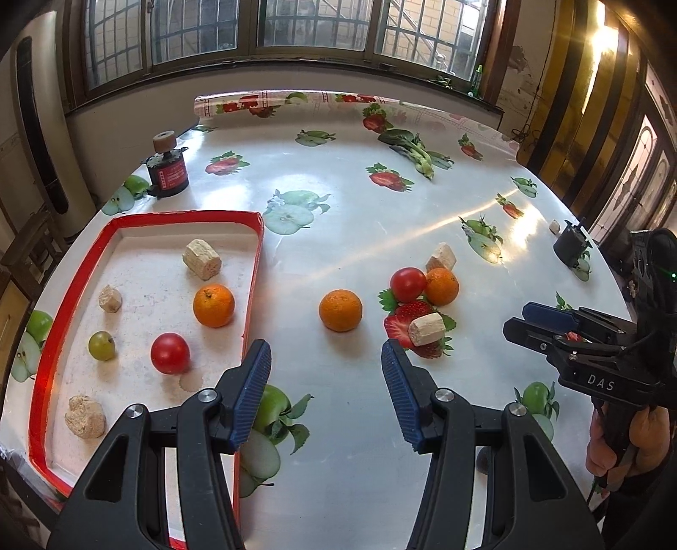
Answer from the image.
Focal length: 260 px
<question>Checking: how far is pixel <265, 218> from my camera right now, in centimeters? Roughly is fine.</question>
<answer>Roughly 30 cm from the viewpoint.</answer>
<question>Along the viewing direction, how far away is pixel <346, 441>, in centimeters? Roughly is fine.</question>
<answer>16 cm, roughly.</answer>
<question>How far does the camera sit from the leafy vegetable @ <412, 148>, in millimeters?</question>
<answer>It's roughly 455 mm from the lens.</answer>
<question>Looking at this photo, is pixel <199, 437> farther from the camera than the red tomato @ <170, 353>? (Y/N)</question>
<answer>N.</answer>
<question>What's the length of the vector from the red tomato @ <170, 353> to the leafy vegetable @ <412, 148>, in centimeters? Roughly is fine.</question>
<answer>They're about 52 cm apart.</answer>
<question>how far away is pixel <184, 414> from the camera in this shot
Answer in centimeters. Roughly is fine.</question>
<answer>Roughly 6 cm from the viewpoint.</answer>
